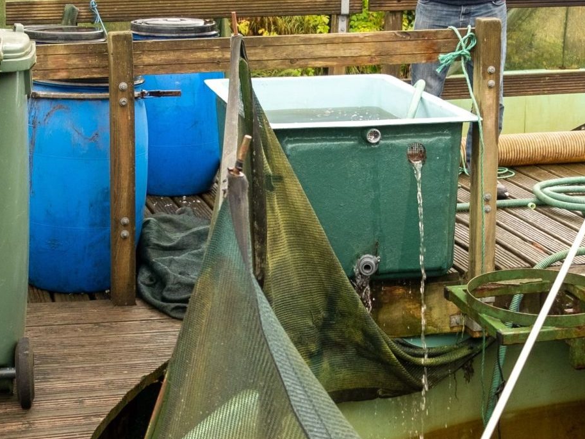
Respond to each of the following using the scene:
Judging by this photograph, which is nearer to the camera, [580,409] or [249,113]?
[249,113]

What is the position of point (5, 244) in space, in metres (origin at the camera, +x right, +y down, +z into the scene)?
(-0.80, 0.07, 4.01)

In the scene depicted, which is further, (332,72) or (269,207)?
(332,72)

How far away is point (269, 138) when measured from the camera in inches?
153

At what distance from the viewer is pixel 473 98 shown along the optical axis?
15.9ft

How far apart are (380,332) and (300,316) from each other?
1.54 feet

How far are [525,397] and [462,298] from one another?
75 centimetres

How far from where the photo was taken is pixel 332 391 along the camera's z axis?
461cm

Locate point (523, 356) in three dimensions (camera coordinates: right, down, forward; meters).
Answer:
(0.62, 0.37, 3.65)

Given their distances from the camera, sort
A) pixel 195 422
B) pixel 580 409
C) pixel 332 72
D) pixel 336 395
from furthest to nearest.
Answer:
pixel 332 72, pixel 580 409, pixel 336 395, pixel 195 422

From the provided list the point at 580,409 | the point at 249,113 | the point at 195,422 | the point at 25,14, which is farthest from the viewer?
the point at 25,14

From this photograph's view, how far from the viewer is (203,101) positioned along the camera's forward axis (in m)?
6.52

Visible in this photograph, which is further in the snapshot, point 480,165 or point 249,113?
point 480,165

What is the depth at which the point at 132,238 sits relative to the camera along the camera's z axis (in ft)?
16.5

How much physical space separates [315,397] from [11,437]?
1.86 m

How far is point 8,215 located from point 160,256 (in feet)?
4.28

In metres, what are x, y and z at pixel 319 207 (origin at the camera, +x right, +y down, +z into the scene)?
(0.09, -0.04, 4.73)

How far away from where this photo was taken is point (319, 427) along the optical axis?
221cm

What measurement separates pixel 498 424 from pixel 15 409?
2.09m

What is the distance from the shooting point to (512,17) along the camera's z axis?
932cm

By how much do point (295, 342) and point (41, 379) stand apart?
0.83 metres

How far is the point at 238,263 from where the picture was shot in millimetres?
2805

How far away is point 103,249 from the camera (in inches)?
206
